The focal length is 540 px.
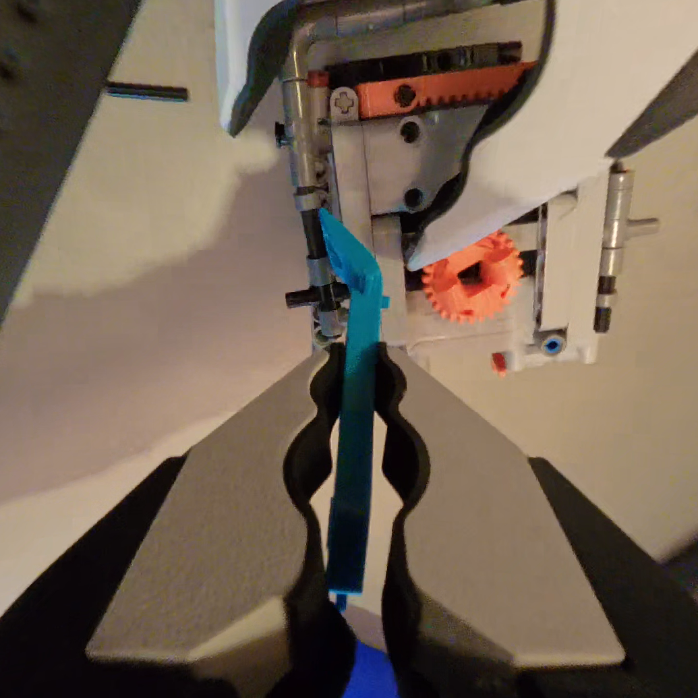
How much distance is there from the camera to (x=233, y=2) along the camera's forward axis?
11.9cm

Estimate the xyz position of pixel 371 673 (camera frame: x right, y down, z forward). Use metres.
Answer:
(0.015, 0.225, 0.349)

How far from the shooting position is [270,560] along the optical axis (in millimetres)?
72

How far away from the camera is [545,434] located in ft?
1.007

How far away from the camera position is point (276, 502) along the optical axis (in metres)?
0.083

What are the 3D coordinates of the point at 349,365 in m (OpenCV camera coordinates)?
(0.000, 0.005, 0.128)

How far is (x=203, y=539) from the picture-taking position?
76 mm

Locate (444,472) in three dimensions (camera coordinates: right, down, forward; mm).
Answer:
(16, 22, 89)

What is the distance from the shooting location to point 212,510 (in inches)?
3.19

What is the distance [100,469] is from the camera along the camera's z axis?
30.6 centimetres

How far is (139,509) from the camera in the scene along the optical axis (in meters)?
0.082

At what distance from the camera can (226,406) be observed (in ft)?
0.961
